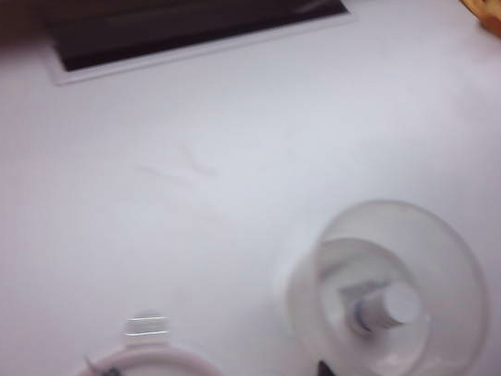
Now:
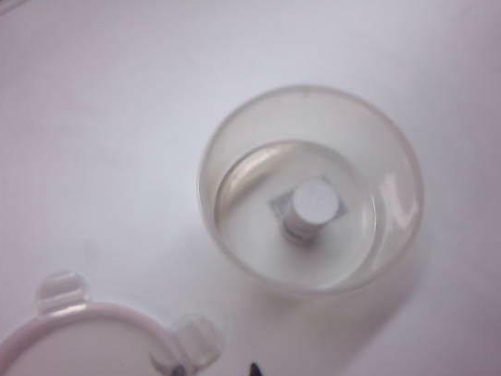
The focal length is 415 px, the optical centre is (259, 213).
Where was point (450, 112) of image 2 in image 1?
[490, 250]
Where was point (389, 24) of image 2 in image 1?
[449, 165]
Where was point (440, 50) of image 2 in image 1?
[487, 197]
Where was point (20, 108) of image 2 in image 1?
[140, 154]
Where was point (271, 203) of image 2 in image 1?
[340, 291]
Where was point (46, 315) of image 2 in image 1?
[130, 350]
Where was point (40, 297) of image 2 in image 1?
[128, 332]
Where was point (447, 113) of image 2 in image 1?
[488, 250]
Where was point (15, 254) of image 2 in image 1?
[110, 284]
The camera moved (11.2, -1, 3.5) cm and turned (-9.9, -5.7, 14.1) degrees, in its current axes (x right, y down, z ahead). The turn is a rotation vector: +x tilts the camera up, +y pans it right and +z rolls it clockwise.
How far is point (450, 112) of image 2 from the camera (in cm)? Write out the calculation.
Match in image 1: (490, 250)
Lens distortion: small
Corrected for the turn = (490, 250) rotated by (9.9, 5.7, -14.1) degrees = (543, 112)
Disparity in x = 543 - 450 = 93 px
Pixels from centre = 543 - 259 = 284 px
Depth = (focal length × move right - pixels from centre × move ahead) / disparity = (415 × 11.2 - 284 × 3.5) / 93 = (4648 - 994) / 93 = 3654 / 93 = 39.3 cm
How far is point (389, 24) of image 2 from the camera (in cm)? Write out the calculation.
Match in image 1: (449, 165)
Lens distortion: small
Corrected for the turn = (449, 165) rotated by (9.9, 5.7, -14.1) degrees = (483, 30)
Disparity in x = 483 - 389 = 94 px
Pixels from centre = 483 - 259 = 224 px
Depth = (focal length × move right - pixels from centre × move ahead) / disparity = (415 × 11.2 - 224 × 3.5) / 94 = (4648 - 784) / 94 = 3864 / 94 = 41.1 cm
